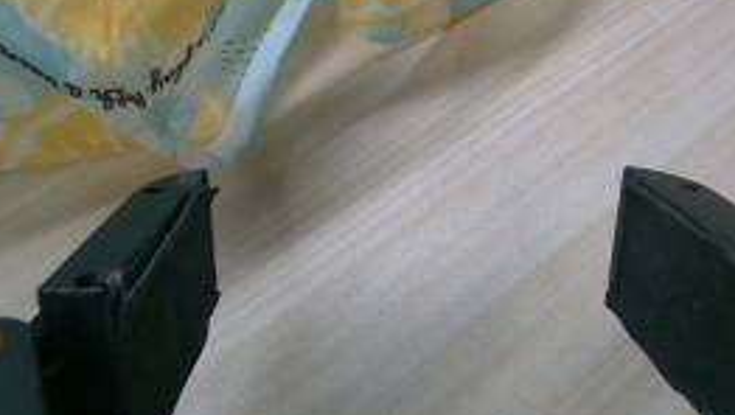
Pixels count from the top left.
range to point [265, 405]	127 millimetres
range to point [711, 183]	142 millimetres
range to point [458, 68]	160 millimetres
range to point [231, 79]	133 millimetres
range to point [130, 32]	111 millimetres
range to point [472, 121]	152 millimetres
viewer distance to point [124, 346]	67 millimetres
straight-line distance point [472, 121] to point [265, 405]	82 millimetres
